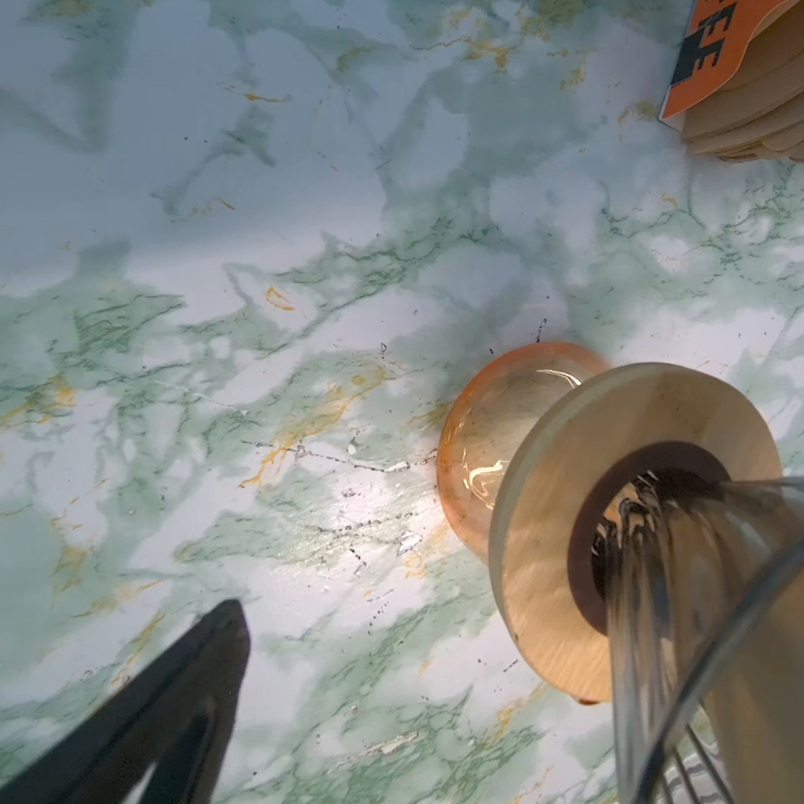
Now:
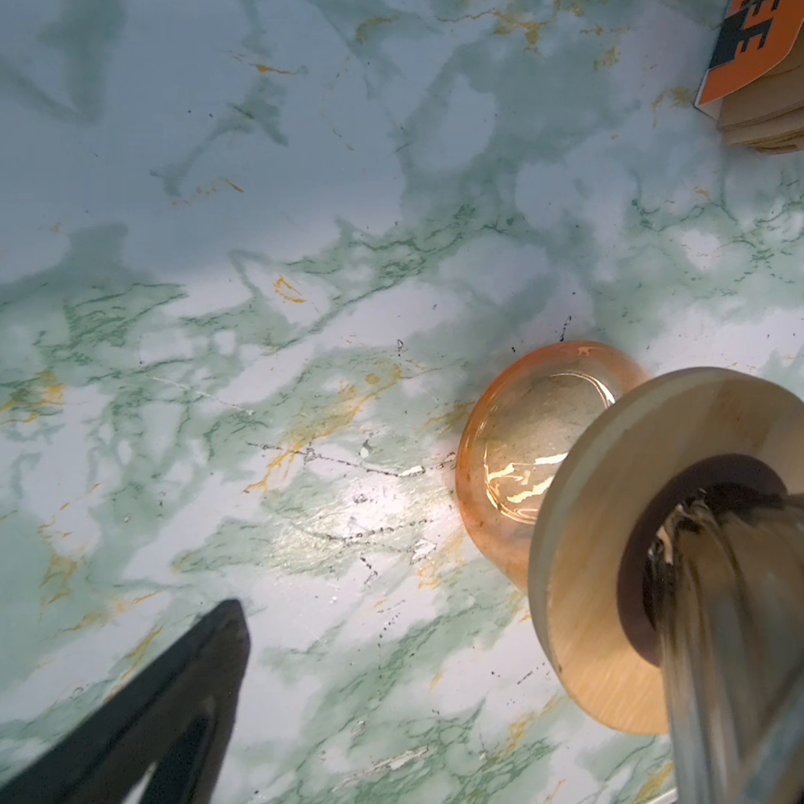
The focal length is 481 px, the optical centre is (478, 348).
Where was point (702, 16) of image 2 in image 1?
[664, 36]
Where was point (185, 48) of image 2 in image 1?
[181, 82]
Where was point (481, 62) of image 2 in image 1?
[453, 86]
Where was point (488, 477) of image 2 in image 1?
[471, 473]
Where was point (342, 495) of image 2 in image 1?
[331, 489]
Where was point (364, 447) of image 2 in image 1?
[351, 444]
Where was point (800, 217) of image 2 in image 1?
[766, 221]
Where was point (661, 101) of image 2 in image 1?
[626, 116]
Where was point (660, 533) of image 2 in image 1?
[610, 516]
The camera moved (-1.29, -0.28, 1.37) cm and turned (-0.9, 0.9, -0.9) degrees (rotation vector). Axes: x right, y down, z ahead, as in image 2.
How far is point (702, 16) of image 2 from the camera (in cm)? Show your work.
Match in image 1: (664, 36)
Lens distortion: small, but non-square pixels can throw off triangulation
Depth ≈ 21.2 cm
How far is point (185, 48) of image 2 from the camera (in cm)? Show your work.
Match in image 1: (181, 82)
Lens distortion: small, but non-square pixels can throw off triangulation
Depth ≈ 16.0 cm
